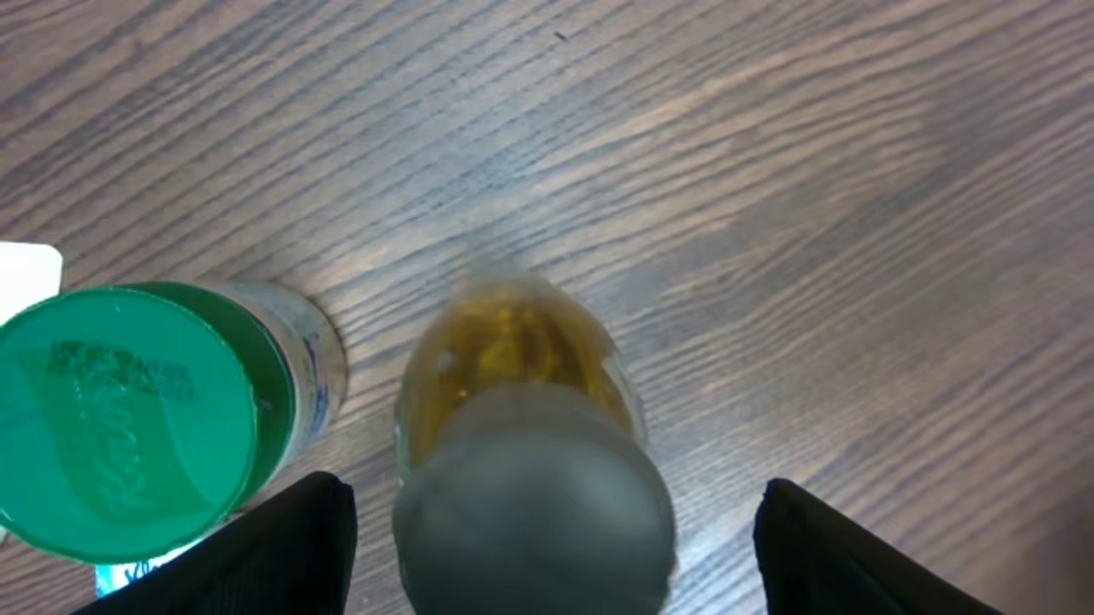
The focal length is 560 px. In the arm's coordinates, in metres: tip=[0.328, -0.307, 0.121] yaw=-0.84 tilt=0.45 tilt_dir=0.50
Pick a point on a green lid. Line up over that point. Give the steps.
Green lid: at (130, 395)
Where the gripper would land: (510, 386)
Error right in the image ≈ -0.092 m
Error up in the image ≈ 0.013 m
Image right, in the arm's axes = (cos(yaw), sin(yaw)) = (cos(-0.84), sin(-0.84)) = (0.667, -0.745)
Image up, in the arm's axes = (-sin(yaw), cos(yaw)) = (0.745, 0.667)
Move = error right × image right + error up × image up = -0.092 × (0.667, -0.745) + 0.013 × (0.745, 0.667) = (-0.052, 0.077) m
Goal = tip + move = (0.328, -0.307) + (-0.052, 0.077) = (0.276, -0.230) m
Distance to move = √((-0.052)² + 0.077²) = 0.093 m
Already lined up (within 0.02 m)? 0.093 ≥ 0.02, so no
